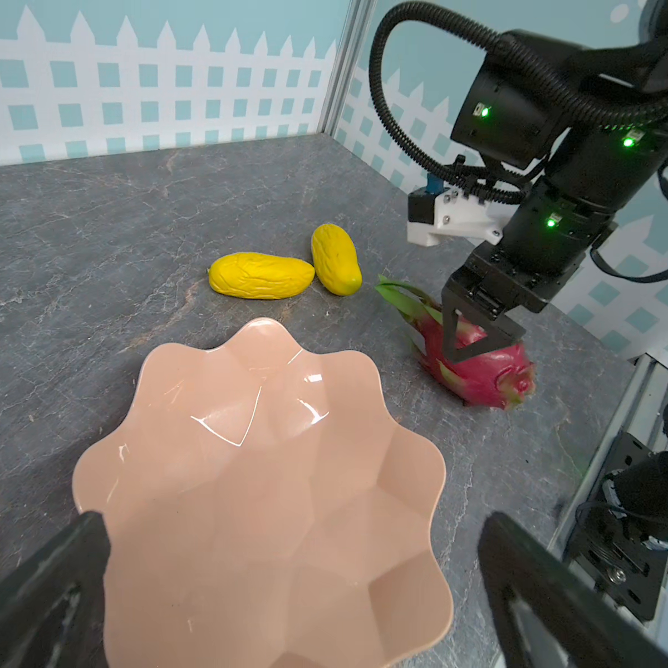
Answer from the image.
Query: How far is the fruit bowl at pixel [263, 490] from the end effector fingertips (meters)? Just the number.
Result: 0.222
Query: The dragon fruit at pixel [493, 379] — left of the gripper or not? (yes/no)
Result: no
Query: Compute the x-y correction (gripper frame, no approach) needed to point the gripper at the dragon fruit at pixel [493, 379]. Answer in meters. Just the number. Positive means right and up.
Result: [0.208, -0.125]
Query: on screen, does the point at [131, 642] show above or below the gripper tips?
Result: below
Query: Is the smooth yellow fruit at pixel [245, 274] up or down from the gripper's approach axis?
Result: down
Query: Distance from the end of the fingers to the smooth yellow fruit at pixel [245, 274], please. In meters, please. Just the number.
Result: 0.344
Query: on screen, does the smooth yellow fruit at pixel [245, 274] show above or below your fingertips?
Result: above
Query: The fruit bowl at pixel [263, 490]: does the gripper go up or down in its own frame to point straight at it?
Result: down
